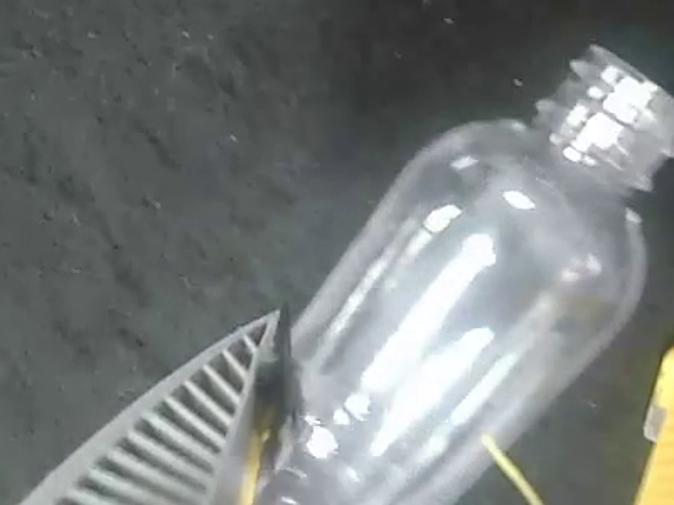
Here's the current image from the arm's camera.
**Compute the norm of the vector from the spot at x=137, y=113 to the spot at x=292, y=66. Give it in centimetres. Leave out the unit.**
4.0

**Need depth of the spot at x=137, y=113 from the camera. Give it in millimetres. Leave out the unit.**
181

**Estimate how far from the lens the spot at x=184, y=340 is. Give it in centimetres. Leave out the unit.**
20.2

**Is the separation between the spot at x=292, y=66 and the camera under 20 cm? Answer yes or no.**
Yes.

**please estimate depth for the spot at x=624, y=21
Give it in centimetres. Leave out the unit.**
14.5

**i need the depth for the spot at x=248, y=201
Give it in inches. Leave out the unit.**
7.1

